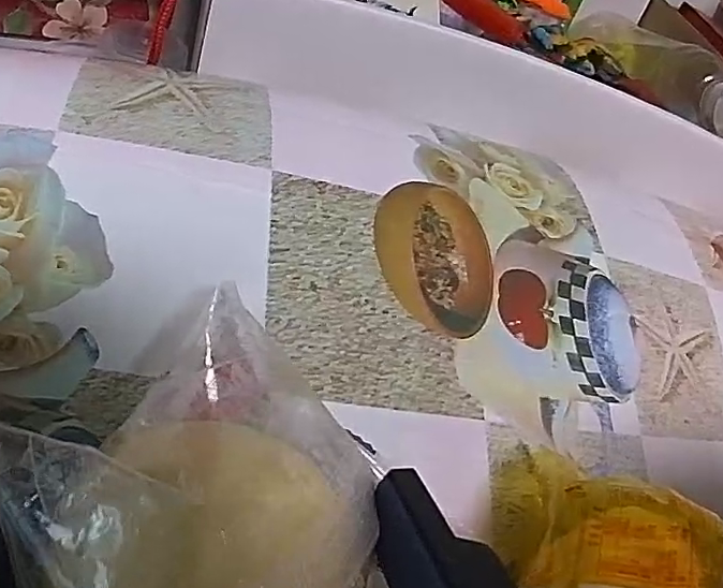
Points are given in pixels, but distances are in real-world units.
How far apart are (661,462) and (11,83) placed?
23.4 centimetres

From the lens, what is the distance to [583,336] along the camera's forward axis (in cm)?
20.6

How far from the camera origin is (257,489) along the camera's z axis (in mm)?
96

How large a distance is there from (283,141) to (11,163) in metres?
0.081

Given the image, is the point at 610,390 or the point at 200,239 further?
the point at 610,390

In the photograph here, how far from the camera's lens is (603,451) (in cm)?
18.6

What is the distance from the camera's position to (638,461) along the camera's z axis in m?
0.189

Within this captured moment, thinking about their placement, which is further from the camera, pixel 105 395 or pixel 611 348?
pixel 611 348

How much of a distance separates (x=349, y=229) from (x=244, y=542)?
0.112m

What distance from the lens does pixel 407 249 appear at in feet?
0.631

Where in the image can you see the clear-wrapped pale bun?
[216,561]

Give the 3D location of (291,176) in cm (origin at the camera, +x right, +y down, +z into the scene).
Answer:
(-2.0, -3.4, 18.9)

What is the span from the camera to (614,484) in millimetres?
144

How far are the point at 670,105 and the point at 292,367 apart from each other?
410 mm

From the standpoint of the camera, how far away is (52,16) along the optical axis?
33.1 cm

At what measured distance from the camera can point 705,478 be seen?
19.8cm

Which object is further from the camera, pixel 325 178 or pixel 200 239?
pixel 325 178

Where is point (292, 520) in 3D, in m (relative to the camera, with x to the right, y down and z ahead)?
(-0.010, 0.034, 0.095)
